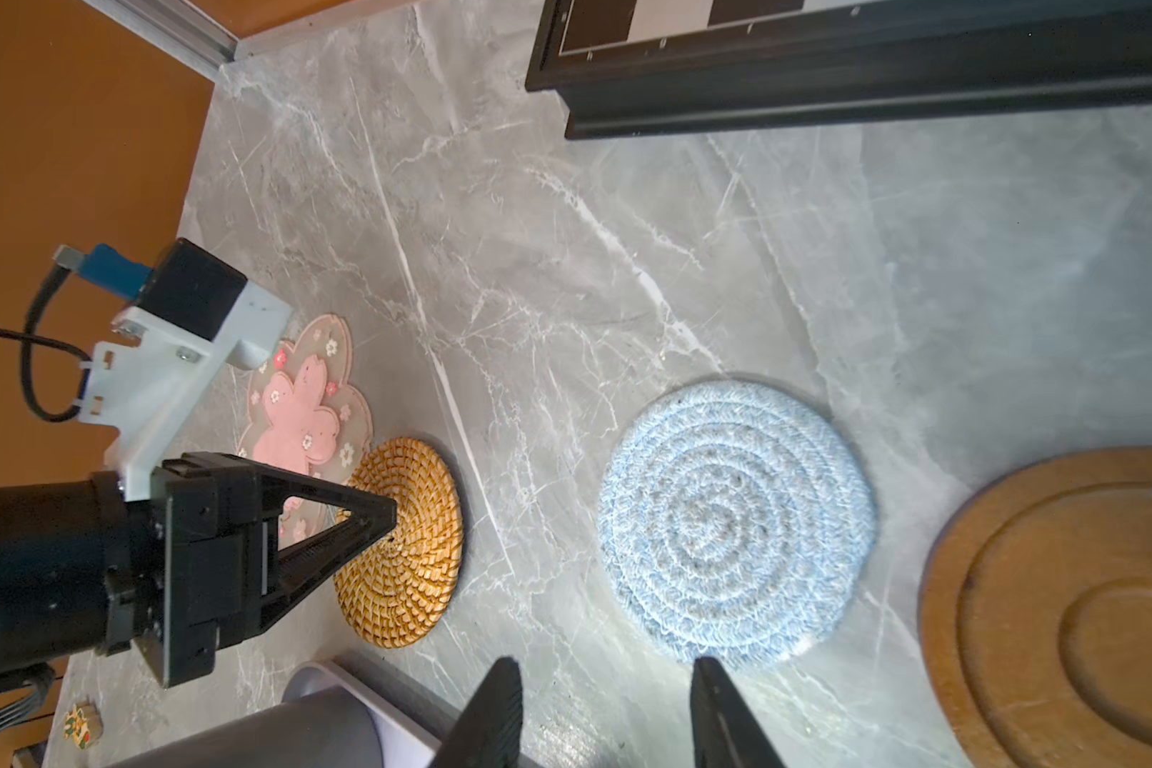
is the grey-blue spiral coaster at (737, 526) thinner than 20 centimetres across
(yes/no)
Yes
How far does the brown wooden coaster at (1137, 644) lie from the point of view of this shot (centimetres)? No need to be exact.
13 centimetres
